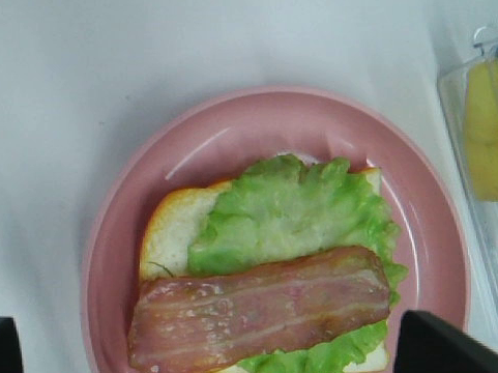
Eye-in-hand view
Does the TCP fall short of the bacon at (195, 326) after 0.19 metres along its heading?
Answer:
No
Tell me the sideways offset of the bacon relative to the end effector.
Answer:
Left by 0.005 metres
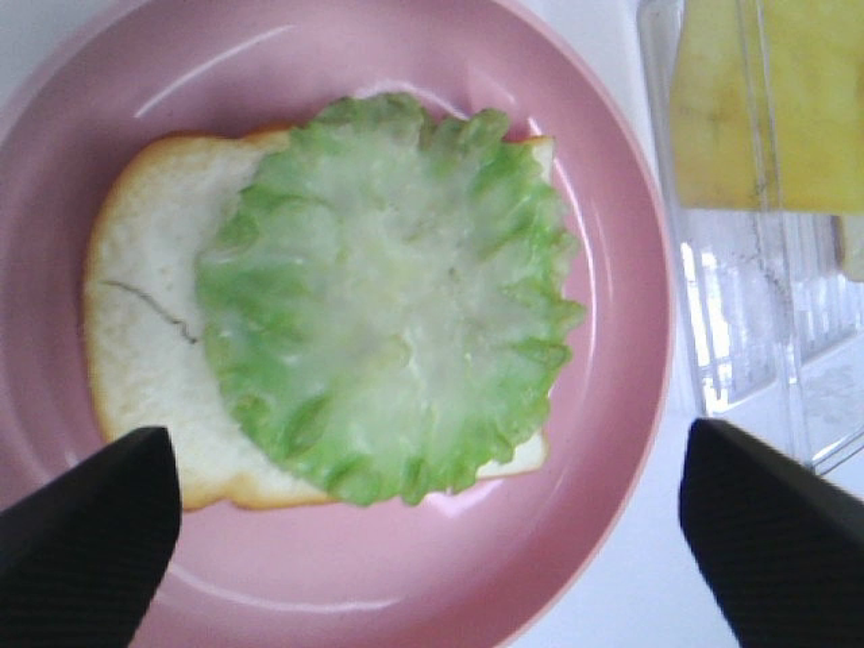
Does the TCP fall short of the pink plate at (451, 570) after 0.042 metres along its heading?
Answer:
Yes
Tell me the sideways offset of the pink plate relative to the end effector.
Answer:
Right by 0.009 metres
